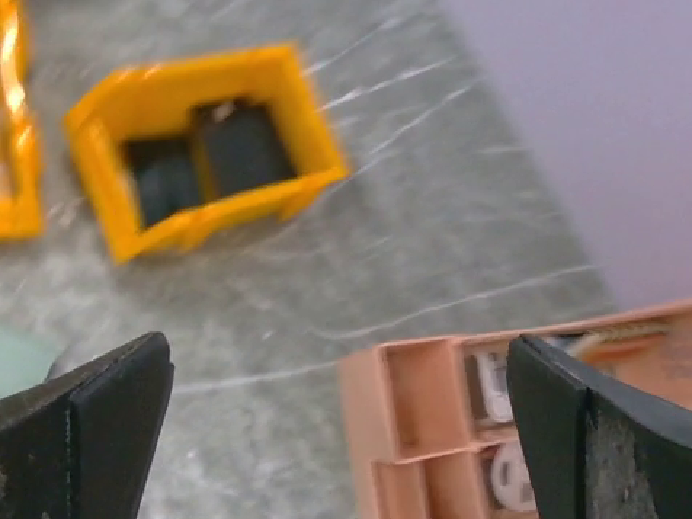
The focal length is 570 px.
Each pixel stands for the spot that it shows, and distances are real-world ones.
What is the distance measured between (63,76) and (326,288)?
0.28 meters

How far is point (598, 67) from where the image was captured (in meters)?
0.53

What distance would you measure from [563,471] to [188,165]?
0.43m

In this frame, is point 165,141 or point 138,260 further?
point 165,141

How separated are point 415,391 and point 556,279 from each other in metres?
0.24

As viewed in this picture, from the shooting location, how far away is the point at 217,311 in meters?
0.46

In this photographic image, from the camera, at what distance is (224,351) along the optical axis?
0.46m

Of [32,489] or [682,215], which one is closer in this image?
[32,489]

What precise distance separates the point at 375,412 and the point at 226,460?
0.12 metres

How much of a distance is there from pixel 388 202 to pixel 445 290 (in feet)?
0.33

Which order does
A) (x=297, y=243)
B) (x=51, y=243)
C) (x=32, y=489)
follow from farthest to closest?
(x=297, y=243), (x=51, y=243), (x=32, y=489)

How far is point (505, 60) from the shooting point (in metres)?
0.61

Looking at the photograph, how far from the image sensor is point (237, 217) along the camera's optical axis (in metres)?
0.45

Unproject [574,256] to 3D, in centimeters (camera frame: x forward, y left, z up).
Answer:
(61.5, -24.9, 0.3)

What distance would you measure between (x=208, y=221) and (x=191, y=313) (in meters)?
0.09

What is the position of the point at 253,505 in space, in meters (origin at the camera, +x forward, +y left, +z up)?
(0.432, 0.070, -0.188)

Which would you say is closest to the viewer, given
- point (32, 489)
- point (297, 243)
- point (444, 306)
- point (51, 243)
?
point (32, 489)

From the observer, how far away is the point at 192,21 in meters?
0.53

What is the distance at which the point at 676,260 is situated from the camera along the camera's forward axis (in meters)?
0.54

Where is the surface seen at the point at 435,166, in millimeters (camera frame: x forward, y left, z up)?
(581, -91, 94)

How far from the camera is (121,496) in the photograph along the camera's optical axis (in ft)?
0.40

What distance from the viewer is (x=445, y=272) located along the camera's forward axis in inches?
21.67

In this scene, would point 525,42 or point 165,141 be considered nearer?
point 165,141
